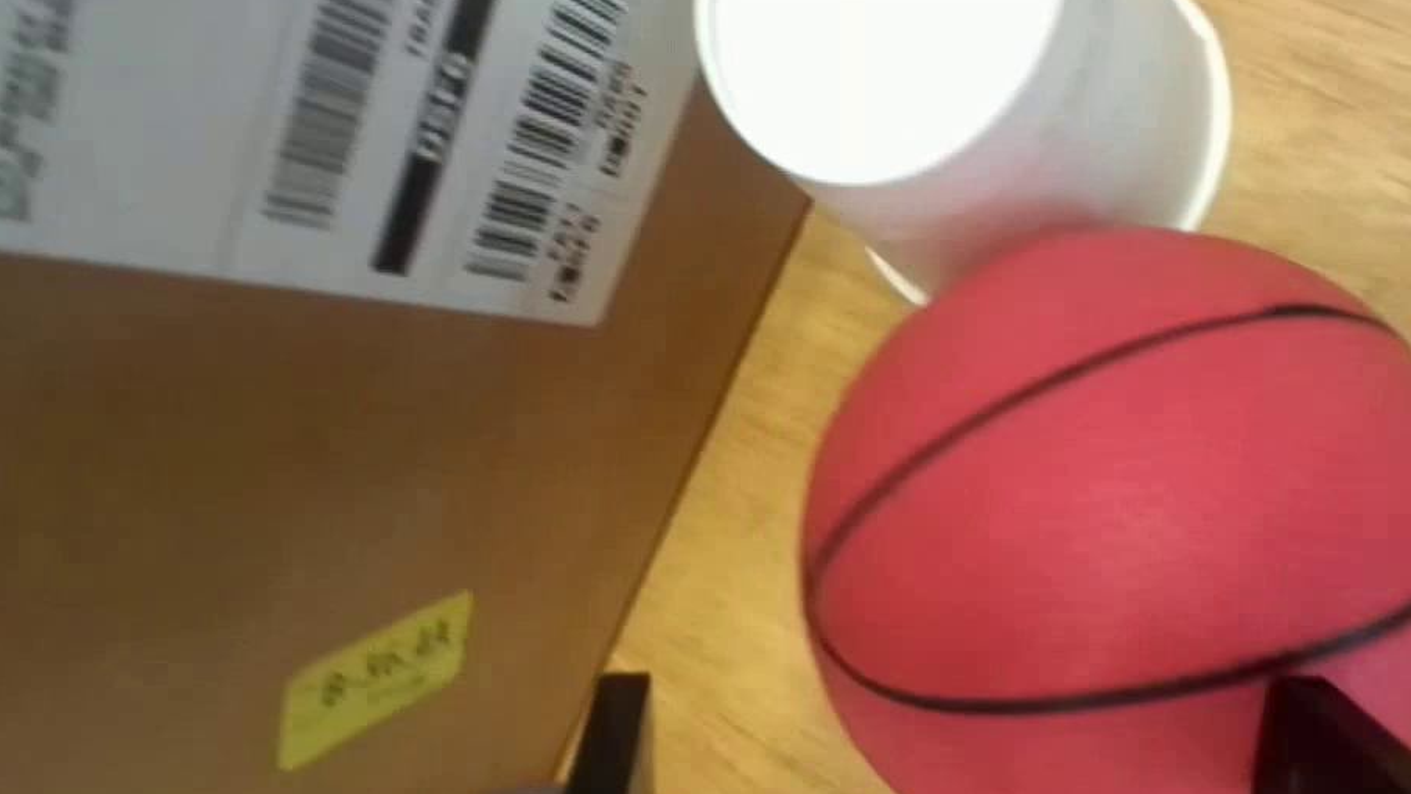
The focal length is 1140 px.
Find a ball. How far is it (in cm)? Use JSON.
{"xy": [1151, 509], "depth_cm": 15.7}
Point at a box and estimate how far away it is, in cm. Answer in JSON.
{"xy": [122, 483], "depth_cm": 15.4}
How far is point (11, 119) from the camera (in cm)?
11.8
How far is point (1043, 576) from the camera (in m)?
0.162
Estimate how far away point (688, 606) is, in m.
0.322
